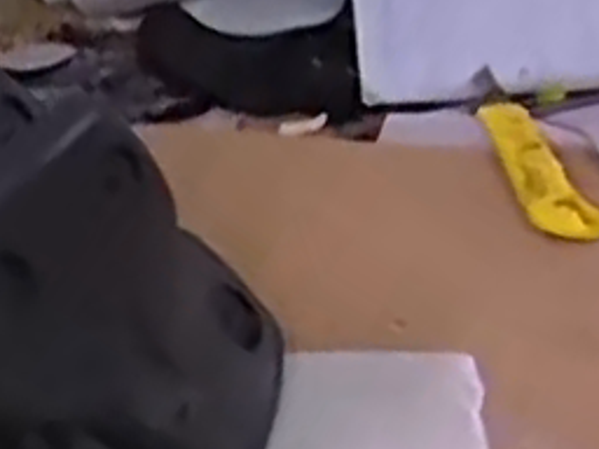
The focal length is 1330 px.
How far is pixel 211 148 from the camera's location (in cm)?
102.5

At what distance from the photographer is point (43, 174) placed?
0.66 metres

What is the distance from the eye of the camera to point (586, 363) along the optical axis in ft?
2.56

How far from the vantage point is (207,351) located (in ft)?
2.45

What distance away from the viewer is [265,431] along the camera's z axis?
2.549ft

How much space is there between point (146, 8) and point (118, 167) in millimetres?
503

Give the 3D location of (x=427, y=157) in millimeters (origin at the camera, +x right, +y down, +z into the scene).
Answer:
(93, -49, 973)

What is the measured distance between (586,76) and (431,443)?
0.47 m

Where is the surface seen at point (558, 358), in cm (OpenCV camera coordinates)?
(15.6, 8.1, 79.1)

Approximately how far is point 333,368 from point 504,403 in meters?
0.11

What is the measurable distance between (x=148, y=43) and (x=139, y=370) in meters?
0.55

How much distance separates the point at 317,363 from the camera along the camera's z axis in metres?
0.82

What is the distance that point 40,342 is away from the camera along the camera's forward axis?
0.65 m

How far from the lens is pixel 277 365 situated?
32.17 inches

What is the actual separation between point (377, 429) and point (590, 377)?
0.13m

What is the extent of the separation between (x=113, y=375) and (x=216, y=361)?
9.2 cm

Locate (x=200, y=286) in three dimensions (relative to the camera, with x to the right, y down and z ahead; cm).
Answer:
(-5.6, 3.5, 76.2)

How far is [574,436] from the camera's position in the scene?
2.399ft
